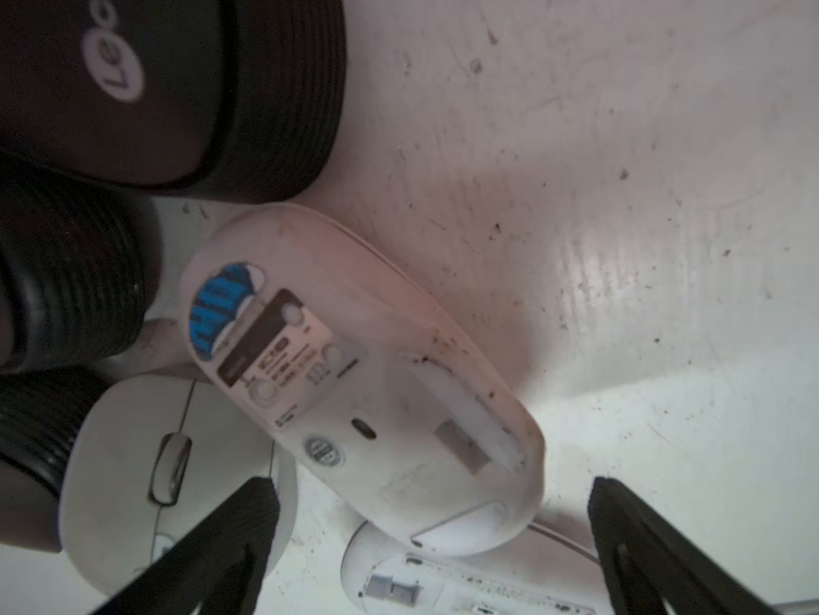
Move the end effector until it points at the white mouse at <317, 335> — how far in each direction, sideways and vertical? (in centimetres)

left by 2.5 / up by 4.7

